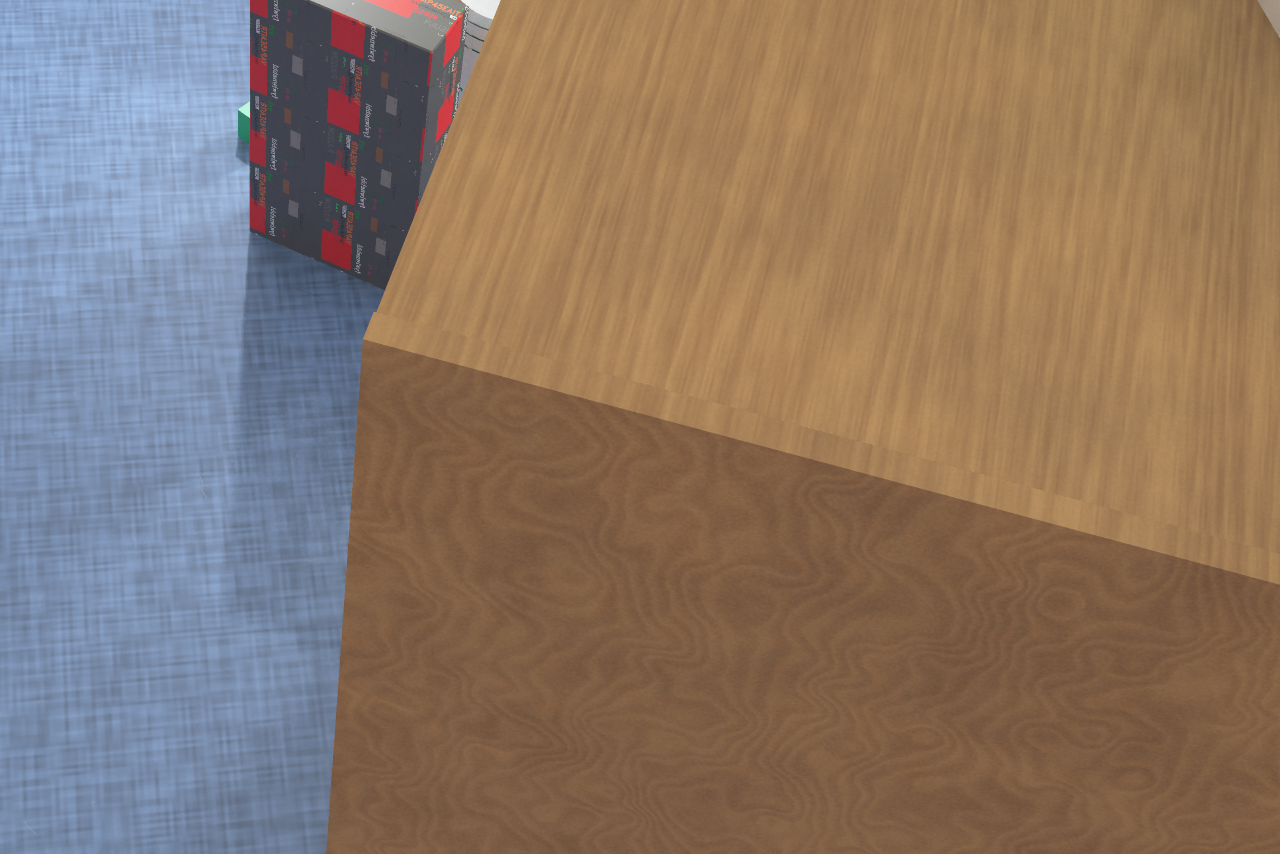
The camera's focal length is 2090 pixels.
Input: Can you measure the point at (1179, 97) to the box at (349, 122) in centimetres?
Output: Roughly 56.4 centimetres.
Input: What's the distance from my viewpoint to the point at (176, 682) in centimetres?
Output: About 97.8 centimetres from the camera.
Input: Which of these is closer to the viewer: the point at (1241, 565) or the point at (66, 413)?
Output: The point at (1241, 565) is in front.
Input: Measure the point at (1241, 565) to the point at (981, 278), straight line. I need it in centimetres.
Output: Roughly 9.6 centimetres in a straight line.
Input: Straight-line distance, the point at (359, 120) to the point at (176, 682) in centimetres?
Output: Estimated: 29.1 centimetres.
